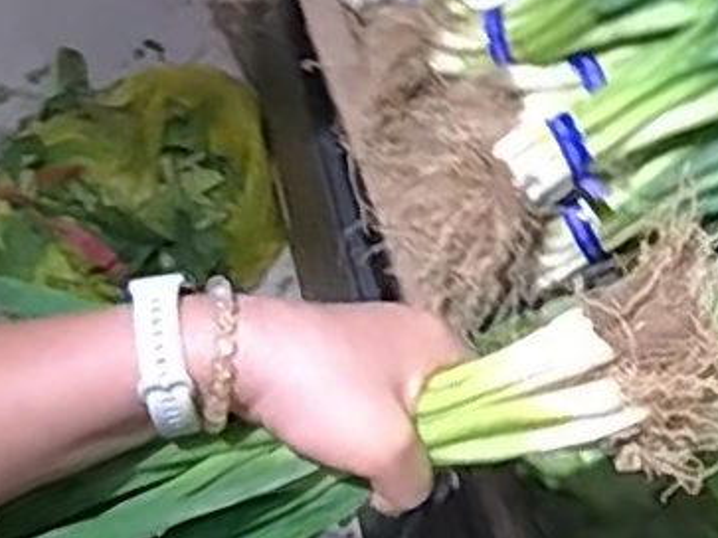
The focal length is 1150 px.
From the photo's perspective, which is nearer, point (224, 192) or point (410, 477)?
point (410, 477)

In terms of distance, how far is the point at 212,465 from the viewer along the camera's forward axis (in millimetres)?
465

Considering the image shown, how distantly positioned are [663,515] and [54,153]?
996mm

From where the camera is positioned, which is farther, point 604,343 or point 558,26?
point 558,26

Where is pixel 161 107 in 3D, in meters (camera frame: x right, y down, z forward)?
(-0.262, -0.213, 1.521)

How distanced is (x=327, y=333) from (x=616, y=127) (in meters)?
0.255

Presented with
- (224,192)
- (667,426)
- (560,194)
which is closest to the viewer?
(667,426)

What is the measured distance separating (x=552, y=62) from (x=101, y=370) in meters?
0.365

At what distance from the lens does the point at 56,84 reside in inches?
62.59

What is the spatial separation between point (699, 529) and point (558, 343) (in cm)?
29.9

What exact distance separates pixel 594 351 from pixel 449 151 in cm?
22.4

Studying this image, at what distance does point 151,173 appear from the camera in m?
1.444

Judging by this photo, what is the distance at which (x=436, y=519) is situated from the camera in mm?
1411

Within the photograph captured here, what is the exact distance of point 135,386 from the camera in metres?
0.416

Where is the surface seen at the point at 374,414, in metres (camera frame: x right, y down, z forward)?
(0.006, 0.054, 0.424)

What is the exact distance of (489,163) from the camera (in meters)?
0.605

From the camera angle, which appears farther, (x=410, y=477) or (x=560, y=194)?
(x=560, y=194)

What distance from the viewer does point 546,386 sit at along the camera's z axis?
42.7cm

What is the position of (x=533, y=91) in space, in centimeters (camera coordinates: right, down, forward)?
(10.1, -10.3, 67.5)

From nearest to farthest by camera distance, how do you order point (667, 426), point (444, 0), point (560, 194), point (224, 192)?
1. point (667, 426)
2. point (560, 194)
3. point (444, 0)
4. point (224, 192)

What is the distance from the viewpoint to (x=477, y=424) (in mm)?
434

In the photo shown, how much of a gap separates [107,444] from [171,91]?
3.749ft

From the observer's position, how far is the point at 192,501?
1.492 ft
